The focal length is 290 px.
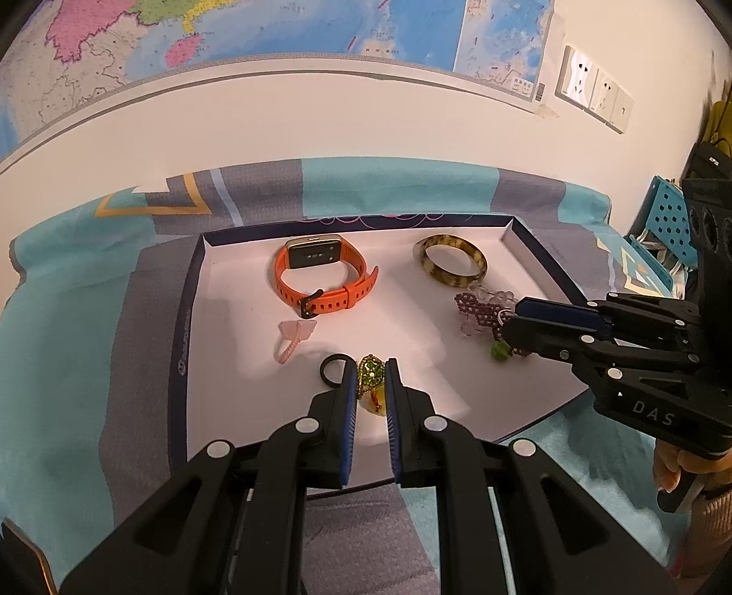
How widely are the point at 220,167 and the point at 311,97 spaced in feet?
0.376

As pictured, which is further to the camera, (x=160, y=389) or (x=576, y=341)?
(x=160, y=389)

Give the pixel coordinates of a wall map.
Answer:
[271, 33]

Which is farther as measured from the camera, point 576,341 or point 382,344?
point 382,344

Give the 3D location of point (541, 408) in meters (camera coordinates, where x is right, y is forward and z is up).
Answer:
(0.117, 0.158, -0.075)

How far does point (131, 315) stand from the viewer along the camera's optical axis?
6.52 inches

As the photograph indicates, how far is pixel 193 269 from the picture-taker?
6.81 inches

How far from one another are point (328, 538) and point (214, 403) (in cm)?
9.4

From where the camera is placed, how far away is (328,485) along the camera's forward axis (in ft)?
0.222

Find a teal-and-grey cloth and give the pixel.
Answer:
(73, 321)

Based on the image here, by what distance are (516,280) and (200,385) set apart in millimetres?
266

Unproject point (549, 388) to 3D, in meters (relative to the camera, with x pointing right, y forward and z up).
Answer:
(0.130, 0.169, -0.065)

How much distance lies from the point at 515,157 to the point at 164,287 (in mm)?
442

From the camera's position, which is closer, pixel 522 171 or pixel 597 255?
pixel 597 255

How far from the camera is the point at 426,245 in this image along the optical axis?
247 millimetres

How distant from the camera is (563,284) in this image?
21.8 cm

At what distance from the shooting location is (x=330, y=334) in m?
0.183

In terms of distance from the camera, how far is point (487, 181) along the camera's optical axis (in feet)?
1.101

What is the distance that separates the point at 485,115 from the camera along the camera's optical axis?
28.4 centimetres
